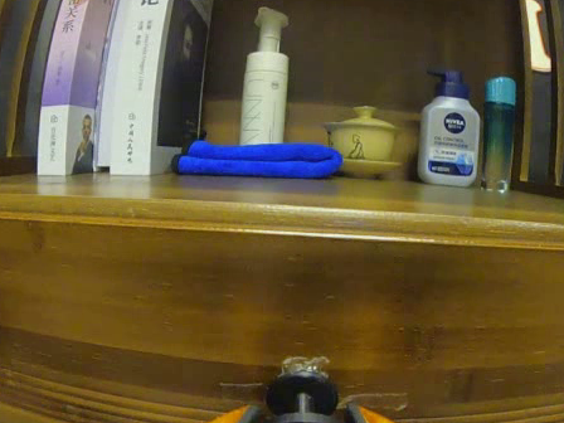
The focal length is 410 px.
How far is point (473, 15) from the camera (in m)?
0.438
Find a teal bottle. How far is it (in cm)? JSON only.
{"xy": [499, 132], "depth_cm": 39.7}
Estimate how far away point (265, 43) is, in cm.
37.0
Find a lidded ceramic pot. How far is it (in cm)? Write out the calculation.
Pixel: (360, 140)
Edges: (329, 143), (395, 140)
Span in pixels = sqrt((395 - 329)^2 + (143 - 140)^2) = 66 px
Real span: about 6.7 cm
Depth = focal length * real span / span in pixels = 410 * 6.7 / 66 = 41.6 cm
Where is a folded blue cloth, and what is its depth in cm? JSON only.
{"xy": [258, 157], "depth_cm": 32.8}
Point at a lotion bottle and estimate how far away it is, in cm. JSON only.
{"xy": [450, 132], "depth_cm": 38.7}
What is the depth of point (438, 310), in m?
0.146
